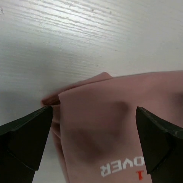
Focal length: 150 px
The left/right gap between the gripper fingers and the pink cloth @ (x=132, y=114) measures 4.3 cm to the right.
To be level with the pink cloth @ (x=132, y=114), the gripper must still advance 0.7 cm.
